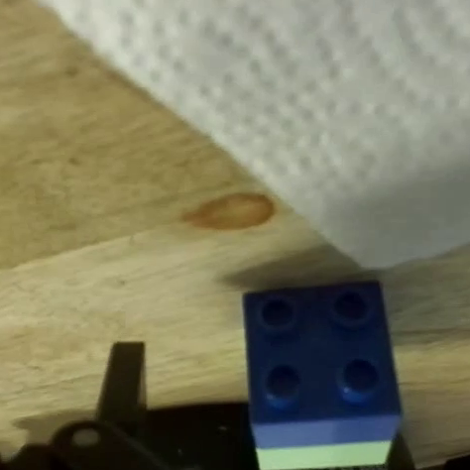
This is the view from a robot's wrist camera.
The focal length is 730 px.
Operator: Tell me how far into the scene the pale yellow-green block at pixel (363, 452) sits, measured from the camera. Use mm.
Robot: 177 millimeters
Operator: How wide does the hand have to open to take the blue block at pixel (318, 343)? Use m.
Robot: 0.03 meters
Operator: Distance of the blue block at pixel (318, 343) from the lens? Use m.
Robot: 0.16 meters
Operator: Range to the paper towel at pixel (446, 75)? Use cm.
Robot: 10 centimeters
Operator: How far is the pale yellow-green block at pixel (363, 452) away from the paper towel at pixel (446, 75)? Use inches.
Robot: 4 inches
